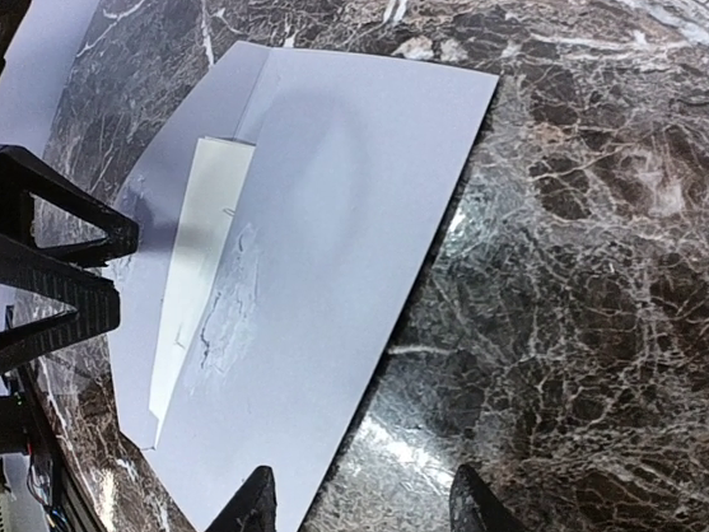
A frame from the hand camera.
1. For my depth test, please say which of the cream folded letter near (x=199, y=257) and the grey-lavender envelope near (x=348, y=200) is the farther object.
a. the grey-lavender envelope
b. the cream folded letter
b. the cream folded letter
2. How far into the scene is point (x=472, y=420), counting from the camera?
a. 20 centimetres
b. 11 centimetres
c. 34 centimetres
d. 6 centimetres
b. 11 centimetres
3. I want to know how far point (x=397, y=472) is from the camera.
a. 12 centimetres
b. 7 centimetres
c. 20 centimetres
a. 12 centimetres
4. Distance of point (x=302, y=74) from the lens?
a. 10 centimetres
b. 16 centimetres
b. 16 centimetres
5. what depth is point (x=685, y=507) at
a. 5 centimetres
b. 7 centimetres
b. 7 centimetres
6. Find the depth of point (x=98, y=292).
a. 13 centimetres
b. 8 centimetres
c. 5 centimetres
a. 13 centimetres
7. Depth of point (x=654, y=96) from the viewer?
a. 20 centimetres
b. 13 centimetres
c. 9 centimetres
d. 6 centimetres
c. 9 centimetres
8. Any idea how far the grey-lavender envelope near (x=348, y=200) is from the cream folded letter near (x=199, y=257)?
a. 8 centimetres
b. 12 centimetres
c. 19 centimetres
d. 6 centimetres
a. 8 centimetres
